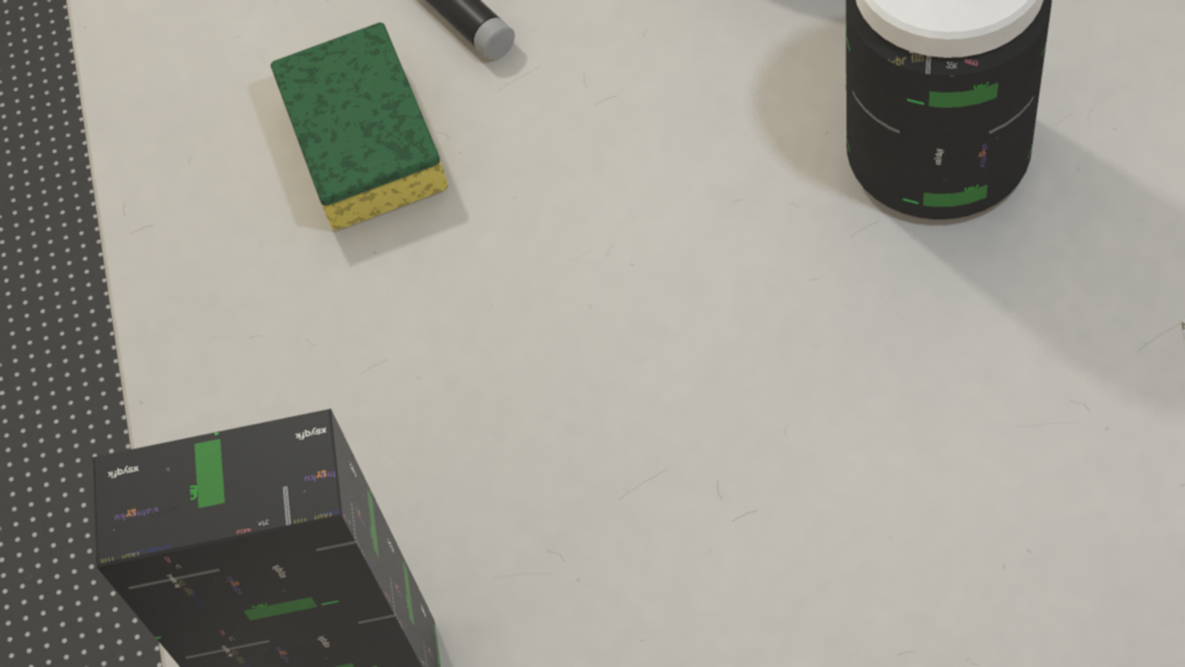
need distance the box at (259, 550) to the sponge at (358, 126)
12.2 inches

Which is the far one, the box at (259, 550) or the sponge at (358, 126)?
The sponge

Say how far the spot at pixel (211, 283) is from the spot at pixel (156, 580).
10.9 inches

Which is nearer to the camera, would you say: the spot at pixel (856, 157) or the spot at pixel (174, 610)?
The spot at pixel (174, 610)

